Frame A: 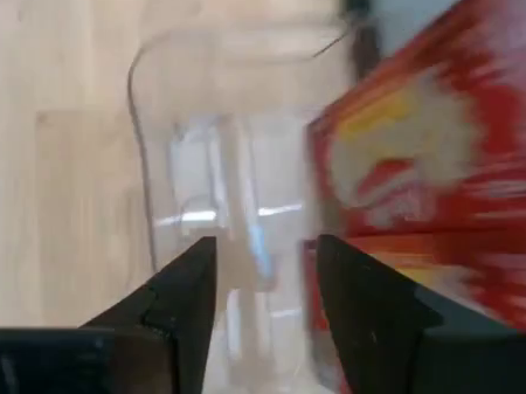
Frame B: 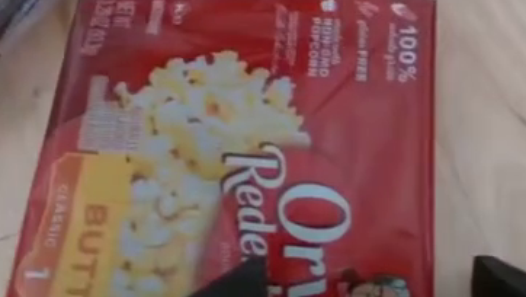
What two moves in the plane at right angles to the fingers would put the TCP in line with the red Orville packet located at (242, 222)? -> left by 3 centimeters / up by 1 centimeter
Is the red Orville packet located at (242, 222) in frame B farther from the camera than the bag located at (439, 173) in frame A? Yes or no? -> no
